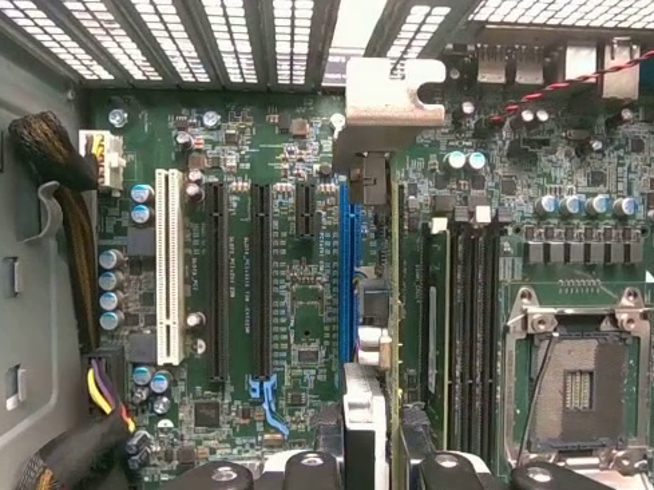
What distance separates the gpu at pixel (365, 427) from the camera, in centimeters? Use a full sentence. The range from the camera to the gpu at pixel (365, 427) is 12.5 cm.
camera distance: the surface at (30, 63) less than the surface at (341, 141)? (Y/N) N
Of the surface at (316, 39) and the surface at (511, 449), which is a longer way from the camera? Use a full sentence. When the surface at (316, 39) and the surface at (511, 449) are compared by camera distance, the farther is the surface at (511, 449).
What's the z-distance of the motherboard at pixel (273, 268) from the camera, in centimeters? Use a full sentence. The estimated depth of the motherboard at pixel (273, 268) from the camera is 24.7 cm.
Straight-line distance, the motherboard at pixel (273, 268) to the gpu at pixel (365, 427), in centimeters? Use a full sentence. The 3D distance between the motherboard at pixel (273, 268) and the gpu at pixel (365, 427) comes to 13.1 cm.
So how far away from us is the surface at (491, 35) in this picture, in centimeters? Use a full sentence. The camera depth at the surface at (491, 35) is 22.6 cm.
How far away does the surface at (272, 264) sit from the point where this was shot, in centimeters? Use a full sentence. Relative to the camera, the surface at (272, 264) sits at a depth of 24.7 cm.
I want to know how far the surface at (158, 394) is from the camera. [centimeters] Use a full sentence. The surface at (158, 394) has a depth from the camera of 24.4 cm.
